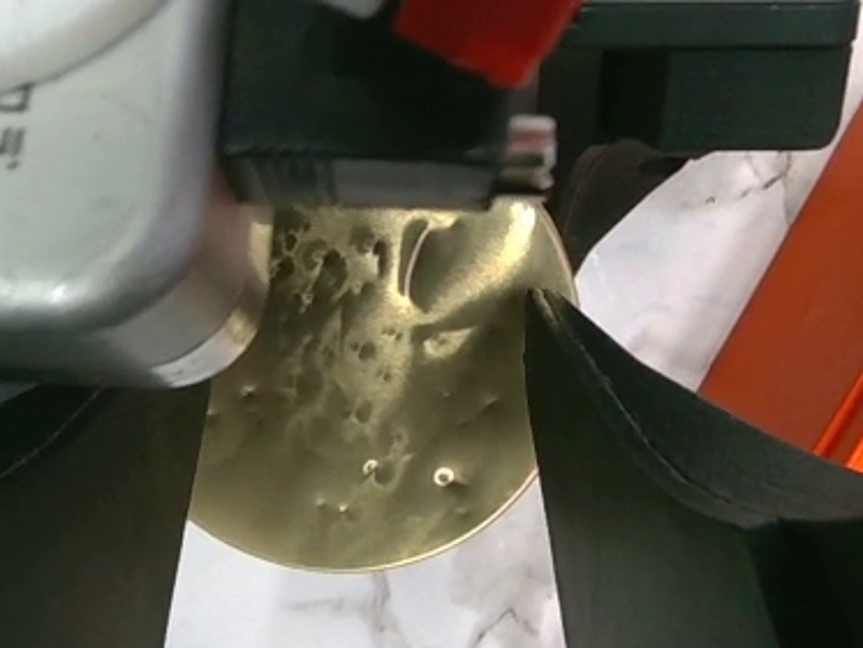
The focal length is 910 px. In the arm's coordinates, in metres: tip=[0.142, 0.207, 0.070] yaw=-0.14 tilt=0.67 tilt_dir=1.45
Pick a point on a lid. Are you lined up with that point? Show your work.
Lid: at (375, 422)
Where the gripper would land if lowered vertically: (364, 312)
Error right in the picture ≈ 0.002 m
Error up in the picture ≈ -0.019 m
Picture right, in the arm's axes = (cos(yaw), sin(yaw)) = (cos(-0.14), sin(-0.14)) = (0.990, -0.140)
Picture up, in the arm's axes = (-sin(yaw), cos(yaw)) = (0.140, 0.990)
Move = error right × picture right + error up × picture up = 0.002 × (0.990, -0.140) + (-0.019) × (0.140, 0.990) = (-0.001, -0.019) m
Target = tip + move = (0.142, 0.207) + (-0.001, -0.019) = (0.141, 0.188) m
Distance to move = √((-0.001)² + (-0.019)²) = 0.019 m
Lined up (within 0.02 m)? 0.019 < 0.02, so yes
